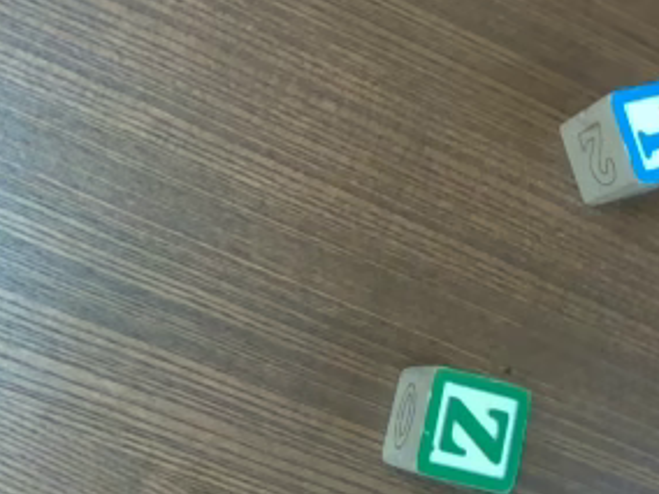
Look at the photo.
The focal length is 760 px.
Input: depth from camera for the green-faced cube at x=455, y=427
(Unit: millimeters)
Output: approx. 208 millimeters
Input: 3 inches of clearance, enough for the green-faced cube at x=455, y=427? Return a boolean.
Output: true
